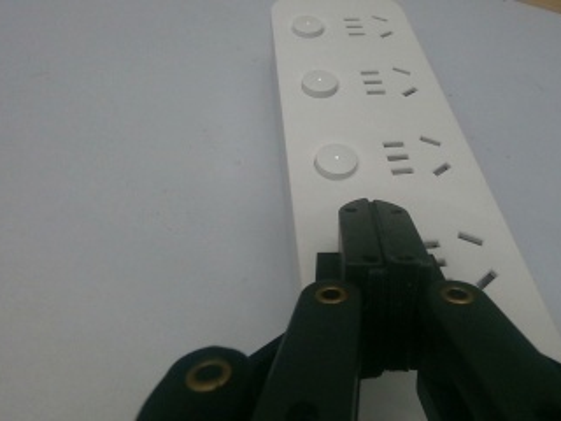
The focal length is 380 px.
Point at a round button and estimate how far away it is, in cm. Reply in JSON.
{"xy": [337, 160], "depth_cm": 13.1}
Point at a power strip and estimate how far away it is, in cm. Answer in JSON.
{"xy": [376, 142], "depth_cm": 14.0}
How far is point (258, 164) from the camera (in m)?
0.170
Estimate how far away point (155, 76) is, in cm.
20.1
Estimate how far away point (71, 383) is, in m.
0.114
